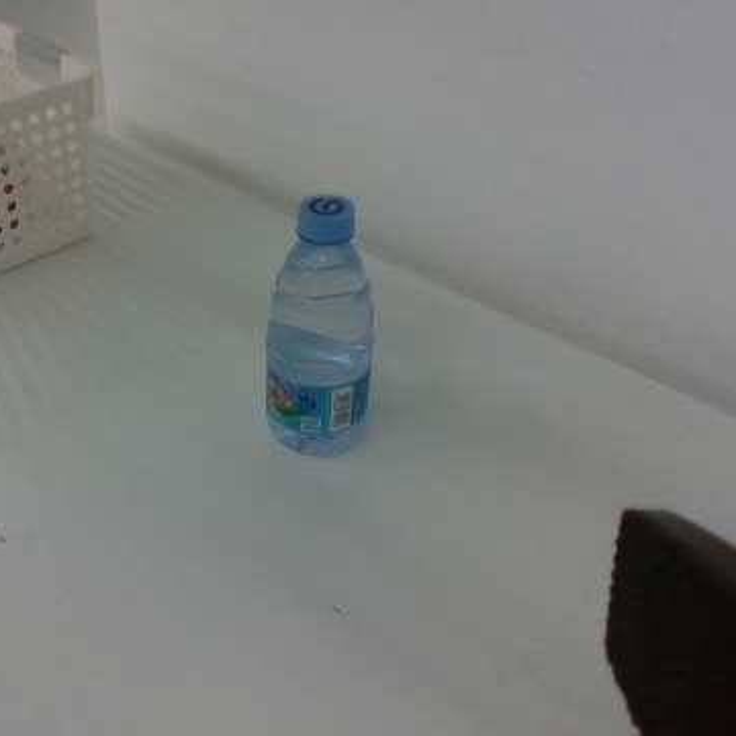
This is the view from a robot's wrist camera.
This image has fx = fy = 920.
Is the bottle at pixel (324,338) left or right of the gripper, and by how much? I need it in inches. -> right: 1.4 inches
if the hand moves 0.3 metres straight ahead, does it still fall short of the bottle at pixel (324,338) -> yes
